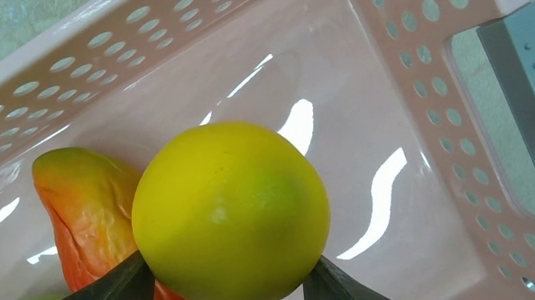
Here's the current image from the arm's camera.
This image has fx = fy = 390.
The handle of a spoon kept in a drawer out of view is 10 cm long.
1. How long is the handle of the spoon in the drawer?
10 cm
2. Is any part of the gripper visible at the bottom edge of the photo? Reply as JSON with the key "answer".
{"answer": "yes"}
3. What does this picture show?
A gripper is holding a round yellow fruit above a pale plastic basket, with a red and yellow-green object lying beside it.
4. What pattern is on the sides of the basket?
The sides have rows of small rounded holes.
